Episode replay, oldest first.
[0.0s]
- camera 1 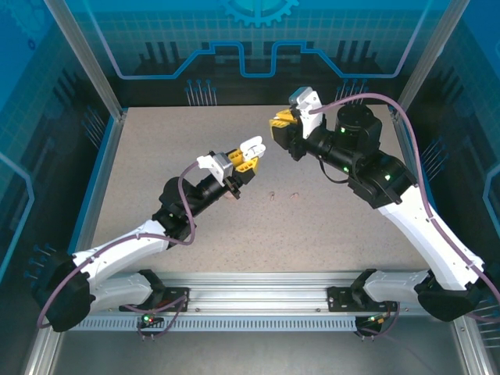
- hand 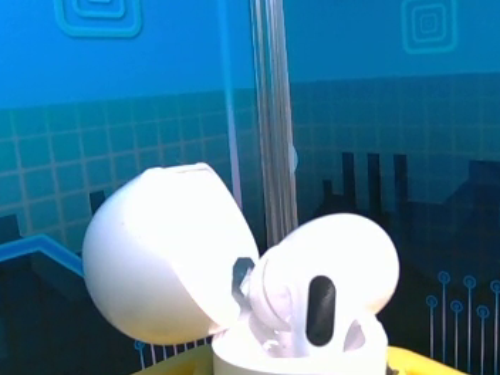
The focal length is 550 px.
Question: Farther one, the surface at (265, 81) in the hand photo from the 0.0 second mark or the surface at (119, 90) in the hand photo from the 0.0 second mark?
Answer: The surface at (265, 81) in the hand photo from the 0.0 second mark

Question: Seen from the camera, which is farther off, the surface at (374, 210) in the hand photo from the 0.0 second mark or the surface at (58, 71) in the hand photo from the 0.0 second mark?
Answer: The surface at (374, 210) in the hand photo from the 0.0 second mark

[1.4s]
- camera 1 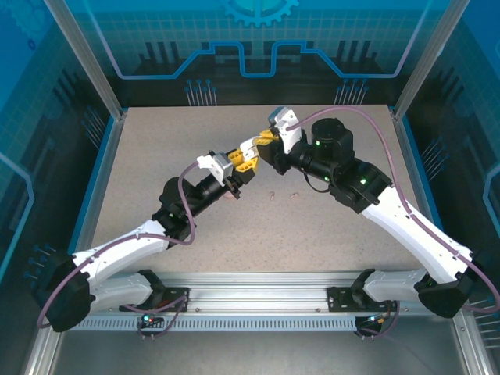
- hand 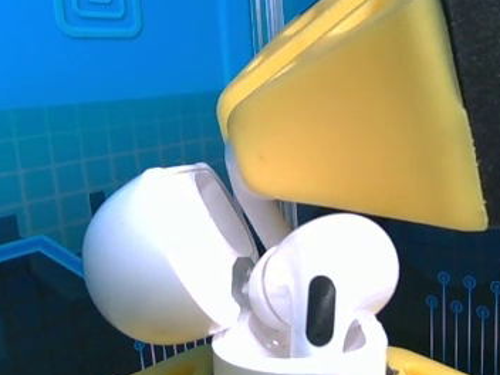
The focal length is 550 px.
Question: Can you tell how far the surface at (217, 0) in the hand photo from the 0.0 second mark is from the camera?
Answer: 31.4 inches

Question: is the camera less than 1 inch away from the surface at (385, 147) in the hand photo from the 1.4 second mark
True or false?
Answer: False

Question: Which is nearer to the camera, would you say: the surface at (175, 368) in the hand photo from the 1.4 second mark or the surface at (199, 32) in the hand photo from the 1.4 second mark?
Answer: The surface at (175, 368) in the hand photo from the 1.4 second mark

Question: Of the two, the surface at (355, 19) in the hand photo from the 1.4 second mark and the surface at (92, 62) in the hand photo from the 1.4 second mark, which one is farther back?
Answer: The surface at (92, 62) in the hand photo from the 1.4 second mark

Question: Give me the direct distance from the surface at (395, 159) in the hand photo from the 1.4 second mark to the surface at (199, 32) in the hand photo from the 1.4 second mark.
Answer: 29.1 inches

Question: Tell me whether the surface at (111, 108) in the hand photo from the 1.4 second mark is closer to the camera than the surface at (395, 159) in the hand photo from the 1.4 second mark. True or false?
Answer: False

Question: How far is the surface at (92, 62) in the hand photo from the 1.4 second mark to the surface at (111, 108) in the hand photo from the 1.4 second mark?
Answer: 2.3 inches

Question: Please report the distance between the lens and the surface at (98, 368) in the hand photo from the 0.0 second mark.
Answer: 27.4 inches

